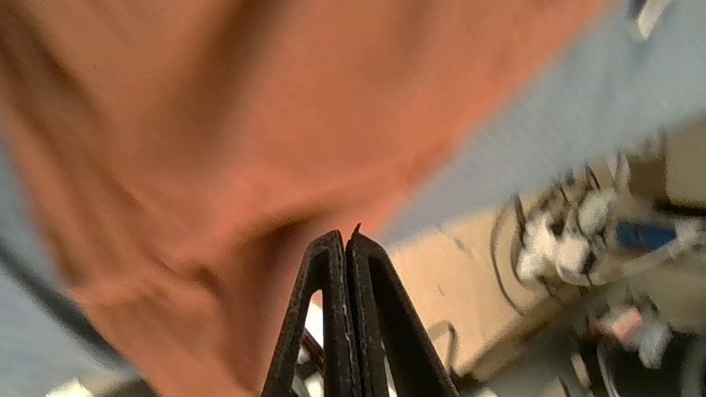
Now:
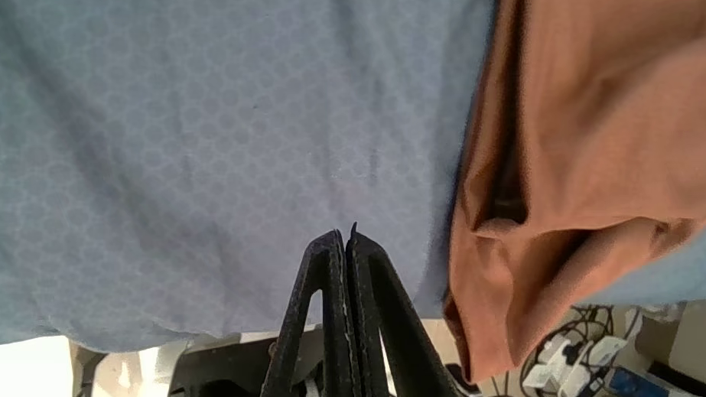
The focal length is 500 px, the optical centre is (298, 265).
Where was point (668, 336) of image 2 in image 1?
[659, 170]
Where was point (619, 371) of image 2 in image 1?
[620, 221]
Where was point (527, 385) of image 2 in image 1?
[523, 271]
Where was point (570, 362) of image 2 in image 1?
[557, 235]
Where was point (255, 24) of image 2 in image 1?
out of view
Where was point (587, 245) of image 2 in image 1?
[277, 228]
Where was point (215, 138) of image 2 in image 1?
out of view
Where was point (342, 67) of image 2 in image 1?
out of view
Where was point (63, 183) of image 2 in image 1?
out of view
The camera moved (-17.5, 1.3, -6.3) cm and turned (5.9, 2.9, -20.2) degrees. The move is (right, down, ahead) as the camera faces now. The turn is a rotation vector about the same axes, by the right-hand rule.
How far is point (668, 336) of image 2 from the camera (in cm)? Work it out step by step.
Same point in image 1: (659, 170)
Lens distortion: small
With the camera's turn undone = (659, 170) rotated by (-5.9, -2.9, 20.2) degrees = (623, 345)
Parallax in x = 623 − 668 = -45 px
Pixels from centre = 623 − 298 = 325 px
Depth = (focal length × move right − pixels from centre × move ahead) ÷ parallax = (500 × (-17.5) − 325 × (-6.3)) ÷ (-45) = (-8750 − (-2047.5)) ÷ (-45) = -6702.5 ÷ (-45) = 148.9 cm
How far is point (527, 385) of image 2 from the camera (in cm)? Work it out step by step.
Same point in image 1: (523, 271)
Lens distortion: small
With the camera's turn undone = (523, 271) rotated by (-5.9, -2.9, 20.2) degrees = (472, 394)
Parallax in x = 472 − 527 = -55 px
Pixels from centre = 472 − 298 = 174 px
Depth = (focal length × move right − pixels from centre × move ahead) ÷ parallax = (500 × (-17.5) − 174 × (-6.3)) ÷ (-55) = (-8750 − (-1096.2)) ÷ (-55) = -7653.8 ÷ (-55) = 139.2 cm
